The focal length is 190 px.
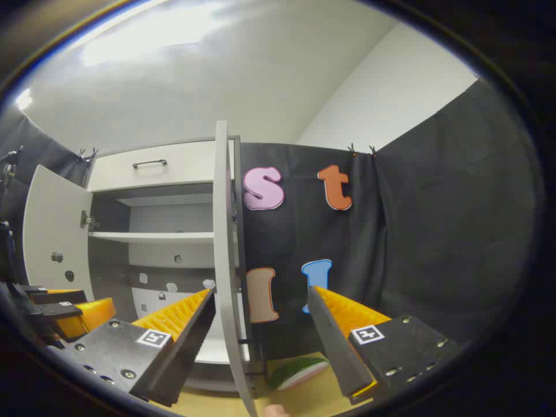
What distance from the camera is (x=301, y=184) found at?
90.1 cm

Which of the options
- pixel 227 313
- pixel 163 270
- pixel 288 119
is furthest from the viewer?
pixel 288 119

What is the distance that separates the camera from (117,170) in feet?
1.305

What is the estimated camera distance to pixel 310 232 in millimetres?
835

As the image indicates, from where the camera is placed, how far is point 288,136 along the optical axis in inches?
86.40

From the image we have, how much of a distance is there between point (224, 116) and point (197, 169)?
1.651 metres

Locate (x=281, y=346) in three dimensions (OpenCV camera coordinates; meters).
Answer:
(0.044, 0.777, 0.687)

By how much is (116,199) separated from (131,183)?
170mm

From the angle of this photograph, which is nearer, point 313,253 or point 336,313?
point 336,313

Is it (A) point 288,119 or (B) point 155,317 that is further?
(A) point 288,119

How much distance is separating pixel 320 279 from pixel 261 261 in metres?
0.297

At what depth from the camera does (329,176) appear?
3.090ft

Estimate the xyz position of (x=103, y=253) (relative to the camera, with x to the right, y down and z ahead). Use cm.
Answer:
(-58.2, 17.4, 39.7)

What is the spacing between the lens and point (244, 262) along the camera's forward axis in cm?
41.7

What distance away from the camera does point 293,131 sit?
2082 mm

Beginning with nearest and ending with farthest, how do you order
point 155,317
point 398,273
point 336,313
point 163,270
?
point 155,317 → point 336,313 → point 163,270 → point 398,273

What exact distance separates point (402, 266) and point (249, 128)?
6.819 ft

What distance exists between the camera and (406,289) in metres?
0.661

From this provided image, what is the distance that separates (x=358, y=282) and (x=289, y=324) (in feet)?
1.330

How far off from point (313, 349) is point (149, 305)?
84.7 cm

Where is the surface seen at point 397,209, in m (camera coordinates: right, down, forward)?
(0.616, 0.005, 0.816)

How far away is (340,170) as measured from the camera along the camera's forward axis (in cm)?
97.3
